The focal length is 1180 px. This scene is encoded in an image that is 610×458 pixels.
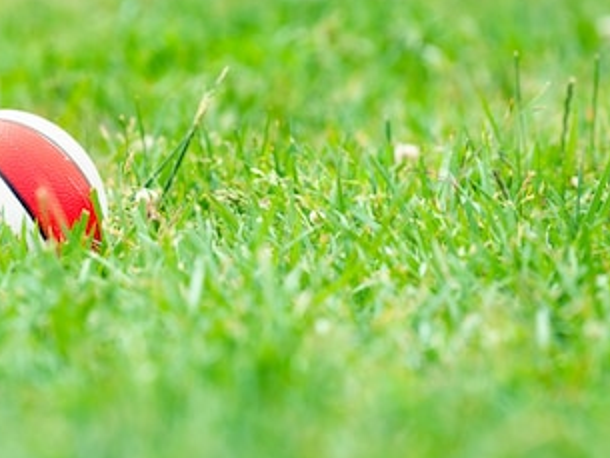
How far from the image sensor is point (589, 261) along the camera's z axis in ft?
7.51

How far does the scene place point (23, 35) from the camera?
166 inches

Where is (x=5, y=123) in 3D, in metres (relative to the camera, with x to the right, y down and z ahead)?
(-0.65, -0.23, 2.52)

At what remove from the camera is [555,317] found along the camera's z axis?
2.12 metres

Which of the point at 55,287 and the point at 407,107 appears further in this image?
the point at 407,107

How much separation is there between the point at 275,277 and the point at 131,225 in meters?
0.42

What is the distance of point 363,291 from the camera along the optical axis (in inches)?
88.6

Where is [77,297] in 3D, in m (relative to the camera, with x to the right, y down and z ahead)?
(-0.41, 0.12, 2.09)

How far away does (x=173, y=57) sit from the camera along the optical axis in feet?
12.7

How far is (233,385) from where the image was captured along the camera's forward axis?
1.81 m

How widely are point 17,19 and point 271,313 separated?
2771 mm

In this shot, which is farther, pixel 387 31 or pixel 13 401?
pixel 387 31

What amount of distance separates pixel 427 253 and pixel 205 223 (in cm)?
48

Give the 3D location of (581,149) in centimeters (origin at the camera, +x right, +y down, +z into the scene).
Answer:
(70, -21, 308)

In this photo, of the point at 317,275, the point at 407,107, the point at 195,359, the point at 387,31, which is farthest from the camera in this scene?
the point at 387,31

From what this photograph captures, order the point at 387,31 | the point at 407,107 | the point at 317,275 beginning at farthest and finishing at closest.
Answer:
1. the point at 387,31
2. the point at 407,107
3. the point at 317,275

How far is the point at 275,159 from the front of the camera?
280cm

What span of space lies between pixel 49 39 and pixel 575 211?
221 cm

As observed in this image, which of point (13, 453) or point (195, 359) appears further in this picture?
point (195, 359)

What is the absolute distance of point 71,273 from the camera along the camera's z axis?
2.25m

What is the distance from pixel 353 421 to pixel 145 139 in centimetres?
139

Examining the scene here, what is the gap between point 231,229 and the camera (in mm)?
2500

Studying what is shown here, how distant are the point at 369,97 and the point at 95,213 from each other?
1.36m
